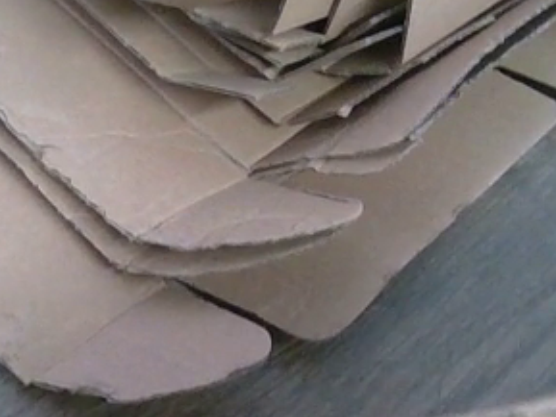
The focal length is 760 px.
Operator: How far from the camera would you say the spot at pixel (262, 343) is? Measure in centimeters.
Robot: 21.1 centimeters.
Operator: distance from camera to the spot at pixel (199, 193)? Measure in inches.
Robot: 10.2 inches.
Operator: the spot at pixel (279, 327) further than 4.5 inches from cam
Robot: Yep.
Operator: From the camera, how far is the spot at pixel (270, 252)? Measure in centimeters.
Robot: 22.5 centimeters.
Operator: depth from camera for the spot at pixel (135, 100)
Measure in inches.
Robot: 11.0 inches.
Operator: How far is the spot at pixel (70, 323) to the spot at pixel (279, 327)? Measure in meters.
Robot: 0.065 meters.
